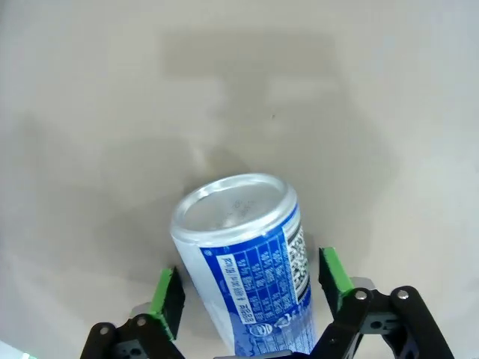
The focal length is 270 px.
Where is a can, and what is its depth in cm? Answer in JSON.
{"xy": [247, 255], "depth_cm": 9.4}
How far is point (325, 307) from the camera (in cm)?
17.3
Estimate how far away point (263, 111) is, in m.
0.121
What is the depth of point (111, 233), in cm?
13.9
